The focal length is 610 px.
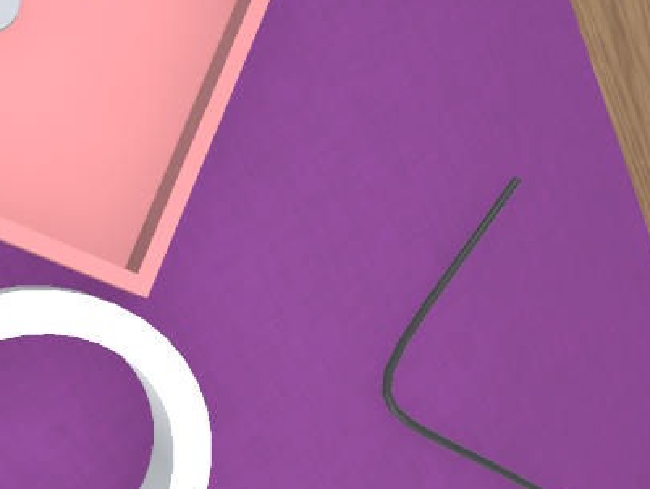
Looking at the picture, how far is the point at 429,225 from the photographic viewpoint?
255 mm

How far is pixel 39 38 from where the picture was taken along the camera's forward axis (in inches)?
7.02

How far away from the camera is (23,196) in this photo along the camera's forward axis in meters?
0.175

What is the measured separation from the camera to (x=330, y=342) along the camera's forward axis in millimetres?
232

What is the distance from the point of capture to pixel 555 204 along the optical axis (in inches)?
11.45

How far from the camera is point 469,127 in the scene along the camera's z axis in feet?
0.871

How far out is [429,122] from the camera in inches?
10.04

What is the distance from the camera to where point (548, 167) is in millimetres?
289
